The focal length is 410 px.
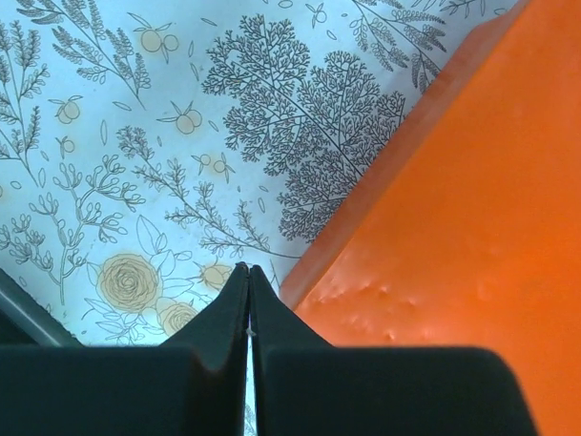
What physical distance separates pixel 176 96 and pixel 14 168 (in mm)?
105

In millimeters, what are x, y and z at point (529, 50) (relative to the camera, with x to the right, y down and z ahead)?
(91, -65, 165)

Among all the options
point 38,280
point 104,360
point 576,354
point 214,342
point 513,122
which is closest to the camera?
point 104,360

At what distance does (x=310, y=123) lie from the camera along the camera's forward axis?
23.1 centimetres

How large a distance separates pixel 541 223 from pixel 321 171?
4.30 inches

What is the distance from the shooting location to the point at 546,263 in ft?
0.60

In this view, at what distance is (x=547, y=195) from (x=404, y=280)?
67 millimetres

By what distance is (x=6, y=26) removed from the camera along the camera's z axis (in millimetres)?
211

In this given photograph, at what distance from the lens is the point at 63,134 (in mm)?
225

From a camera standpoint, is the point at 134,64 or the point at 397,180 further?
the point at 134,64

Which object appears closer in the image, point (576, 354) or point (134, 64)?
point (576, 354)

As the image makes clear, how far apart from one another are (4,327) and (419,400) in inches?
11.49

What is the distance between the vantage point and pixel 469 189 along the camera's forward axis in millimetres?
175

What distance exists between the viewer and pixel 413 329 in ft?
0.62

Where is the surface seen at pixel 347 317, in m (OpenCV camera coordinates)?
(0.025, 0.044, 0.185)

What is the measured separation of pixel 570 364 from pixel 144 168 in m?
0.24

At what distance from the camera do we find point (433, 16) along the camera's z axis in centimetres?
22.3

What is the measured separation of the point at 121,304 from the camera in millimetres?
249

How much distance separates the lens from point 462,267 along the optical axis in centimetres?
18.2

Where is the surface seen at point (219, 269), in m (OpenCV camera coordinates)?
(-0.043, 0.031, 0.247)

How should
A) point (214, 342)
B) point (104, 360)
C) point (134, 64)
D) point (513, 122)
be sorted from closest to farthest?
point (104, 360)
point (214, 342)
point (513, 122)
point (134, 64)

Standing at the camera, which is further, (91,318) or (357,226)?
(91,318)

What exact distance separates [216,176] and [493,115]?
0.14m
